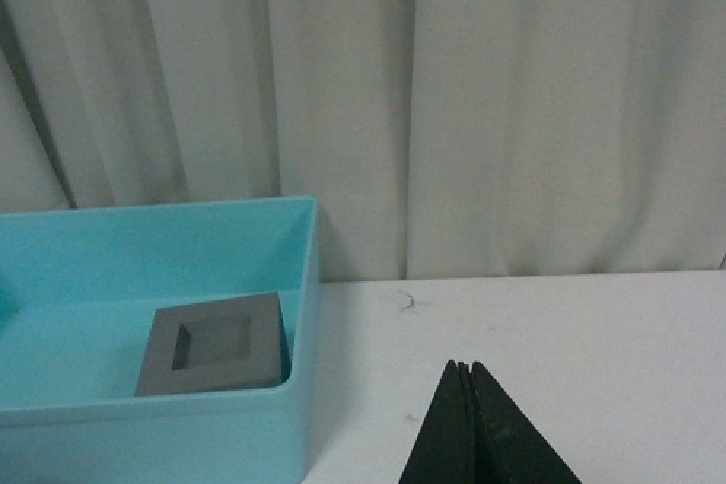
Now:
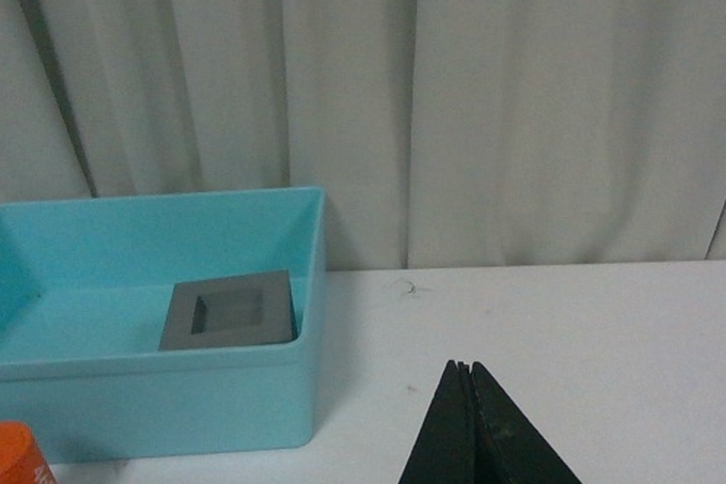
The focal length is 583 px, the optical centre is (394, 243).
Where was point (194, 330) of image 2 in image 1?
[176, 364]
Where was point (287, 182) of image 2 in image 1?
[277, 190]
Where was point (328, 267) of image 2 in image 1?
[322, 278]
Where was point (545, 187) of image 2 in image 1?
[553, 194]
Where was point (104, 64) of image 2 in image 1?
[75, 69]
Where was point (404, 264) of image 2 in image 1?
[403, 275]
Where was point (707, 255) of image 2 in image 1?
[723, 265]
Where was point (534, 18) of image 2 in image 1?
[543, 16]
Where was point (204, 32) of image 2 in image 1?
[183, 33]
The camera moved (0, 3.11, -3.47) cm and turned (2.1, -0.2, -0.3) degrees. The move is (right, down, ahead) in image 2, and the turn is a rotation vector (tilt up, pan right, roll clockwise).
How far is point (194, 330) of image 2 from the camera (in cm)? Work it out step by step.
Same point in image 1: (176, 364)
Lens distortion: small
Corrected for the turn = (176, 364) rotated by (-2.1, 0.2, 0.3) degrees = (176, 385)
Shift in y = 385 - 330 = 55 px
Pixels from centre = 385 - 243 = 142 px
Depth = (focal length × move down - pixels from centre × move ahead) / shift = (583 × 3.11 - 142 × (-3.47)) / 55 = (1813.13 - (-492.74)) / 55 = 2305.87 / 55 = 41.9 cm
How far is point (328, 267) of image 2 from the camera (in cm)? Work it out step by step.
Same point in image 1: (322, 278)
Lens distortion: small
Corrected for the turn = (322, 278) rotated by (-2.1, 0.2, 0.3) degrees = (324, 299)
Shift in y = 299 - 267 = 32 px
Pixels from centre = 299 - 243 = 56 px
Depth = (focal length × move down - pixels from centre × move ahead) / shift = (583 × 3.11 - 56 × (-3.47)) / 32 = (1813.13 - (-194.32)) / 32 = 2007.45 / 32 = 62.7 cm
